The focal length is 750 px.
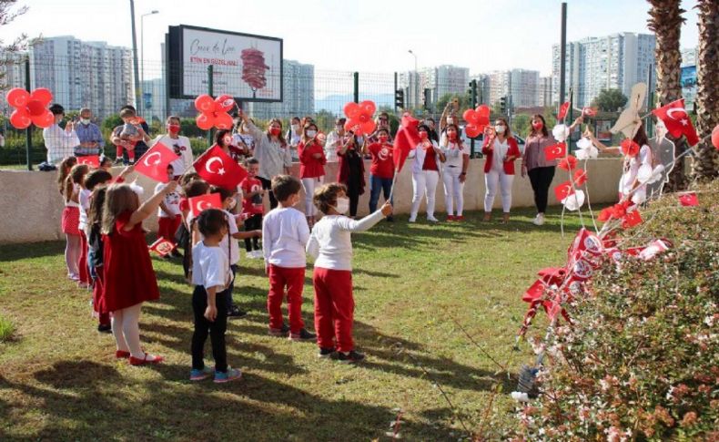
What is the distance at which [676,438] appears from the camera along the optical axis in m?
2.67

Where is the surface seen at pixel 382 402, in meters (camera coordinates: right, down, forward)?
(0.16, 1.24, 5.16)

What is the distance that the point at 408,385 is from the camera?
5492 millimetres

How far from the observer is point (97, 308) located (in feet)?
22.7

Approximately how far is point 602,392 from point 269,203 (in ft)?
34.0

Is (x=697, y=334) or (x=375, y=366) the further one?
(x=375, y=366)

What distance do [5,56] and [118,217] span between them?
1800 millimetres

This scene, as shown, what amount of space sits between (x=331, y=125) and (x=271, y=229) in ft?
26.8

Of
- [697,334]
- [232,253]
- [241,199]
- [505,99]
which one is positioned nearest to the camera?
[697,334]

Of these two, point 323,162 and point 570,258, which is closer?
point 570,258

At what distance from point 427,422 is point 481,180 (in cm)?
1167

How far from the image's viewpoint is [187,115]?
14.1 m

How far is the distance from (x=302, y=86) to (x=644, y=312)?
11569 millimetres

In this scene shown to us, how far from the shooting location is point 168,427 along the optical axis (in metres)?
4.72

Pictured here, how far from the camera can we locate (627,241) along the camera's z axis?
493 cm

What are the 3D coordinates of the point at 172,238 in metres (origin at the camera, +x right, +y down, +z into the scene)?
(-2.50, 0.23, 10.05)

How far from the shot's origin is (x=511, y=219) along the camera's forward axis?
47.8ft

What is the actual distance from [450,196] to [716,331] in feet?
36.3

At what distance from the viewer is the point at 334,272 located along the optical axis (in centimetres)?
592

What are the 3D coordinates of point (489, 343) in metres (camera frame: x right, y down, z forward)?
(1.11, 1.04, 6.44)

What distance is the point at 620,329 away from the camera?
3375mm

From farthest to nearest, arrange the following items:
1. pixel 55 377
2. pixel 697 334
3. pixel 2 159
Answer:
pixel 2 159
pixel 55 377
pixel 697 334

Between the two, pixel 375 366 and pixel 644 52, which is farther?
pixel 644 52
